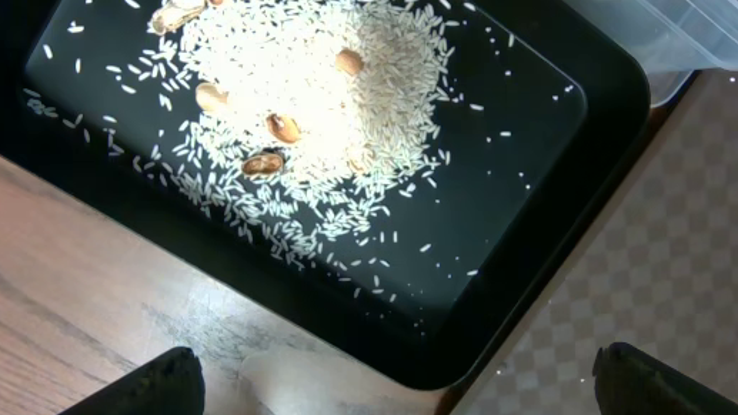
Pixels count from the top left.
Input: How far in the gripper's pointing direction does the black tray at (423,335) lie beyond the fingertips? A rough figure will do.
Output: 13 cm
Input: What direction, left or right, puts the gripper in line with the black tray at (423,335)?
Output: Right
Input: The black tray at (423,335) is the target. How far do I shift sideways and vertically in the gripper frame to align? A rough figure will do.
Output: Right 2 cm, down 11 cm
